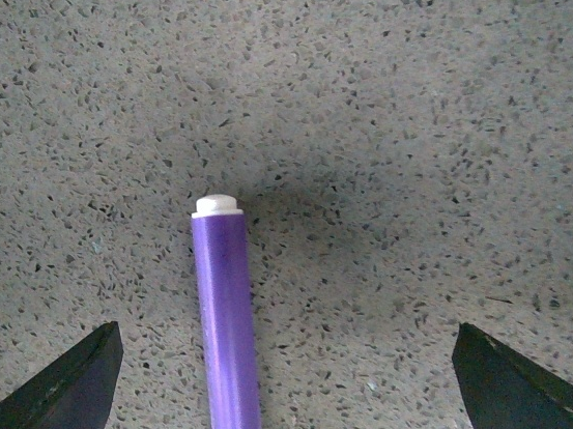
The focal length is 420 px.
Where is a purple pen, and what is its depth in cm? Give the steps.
Pixel: (218, 221)
Edge pixels: (204, 348), (254, 343)
Apparent span = √((254 - 204)² + (348 - 343)²) = 50 px
Actual span ≈ 1.5 cm
Distance = focal length · actual span / apparent span = 420 · 1.5 / 50 = 12.6 cm
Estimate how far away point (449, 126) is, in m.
0.128
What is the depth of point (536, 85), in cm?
12.7
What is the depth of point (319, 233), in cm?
13.1
